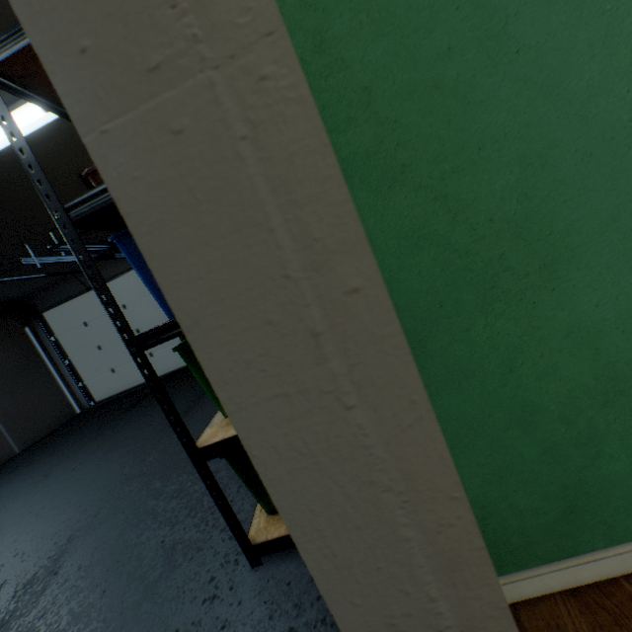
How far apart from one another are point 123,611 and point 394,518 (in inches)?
66.2

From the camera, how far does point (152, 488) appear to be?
2234mm

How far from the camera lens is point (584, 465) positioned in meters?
0.63

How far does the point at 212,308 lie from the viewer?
31 centimetres

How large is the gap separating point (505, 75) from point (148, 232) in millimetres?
572

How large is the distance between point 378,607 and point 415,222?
0.55m

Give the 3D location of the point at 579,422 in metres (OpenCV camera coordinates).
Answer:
(0.51, 0.20, 0.61)

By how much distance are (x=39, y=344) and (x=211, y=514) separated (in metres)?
6.65

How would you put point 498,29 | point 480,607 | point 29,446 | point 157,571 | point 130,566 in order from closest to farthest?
point 480,607 < point 498,29 < point 157,571 < point 130,566 < point 29,446

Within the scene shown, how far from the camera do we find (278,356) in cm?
32

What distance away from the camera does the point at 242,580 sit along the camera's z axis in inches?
49.0

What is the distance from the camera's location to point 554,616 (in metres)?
0.66

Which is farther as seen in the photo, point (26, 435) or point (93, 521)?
point (26, 435)

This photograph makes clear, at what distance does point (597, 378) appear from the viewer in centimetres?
59

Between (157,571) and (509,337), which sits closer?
(509,337)

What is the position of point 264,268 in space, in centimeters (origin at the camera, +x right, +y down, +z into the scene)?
(-5, -5, 30)

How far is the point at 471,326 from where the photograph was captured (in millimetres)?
579

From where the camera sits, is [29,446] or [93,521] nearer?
[93,521]

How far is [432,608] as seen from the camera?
0.38 metres

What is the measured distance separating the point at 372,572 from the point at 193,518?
1.75 meters

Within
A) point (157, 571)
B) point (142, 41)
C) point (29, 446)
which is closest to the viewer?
point (142, 41)

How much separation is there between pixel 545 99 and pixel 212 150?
0.54m

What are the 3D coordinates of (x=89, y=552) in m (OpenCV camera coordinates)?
(-1.31, 1.37, 1.83)
